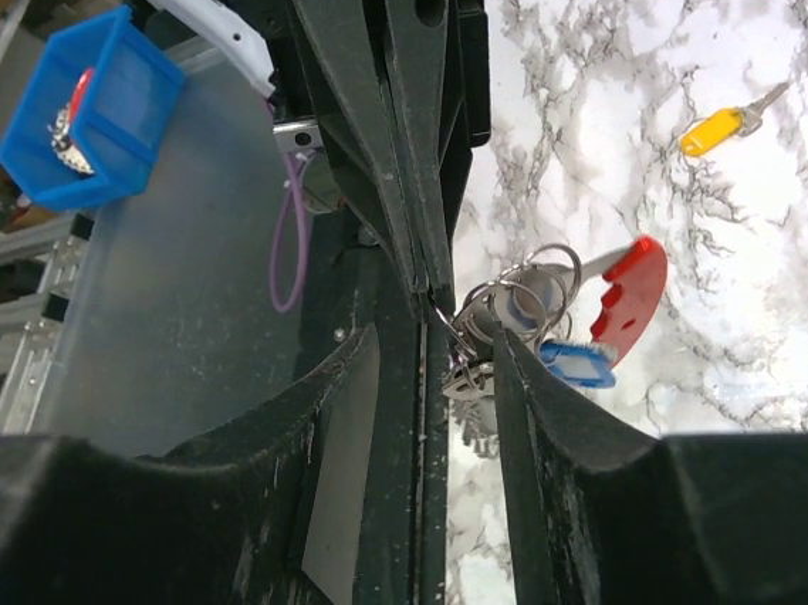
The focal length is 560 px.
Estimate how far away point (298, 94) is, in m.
0.195
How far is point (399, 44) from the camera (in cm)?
14.6
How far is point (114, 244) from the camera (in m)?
0.711
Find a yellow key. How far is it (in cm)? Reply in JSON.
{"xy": [724, 122], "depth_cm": 42.0}
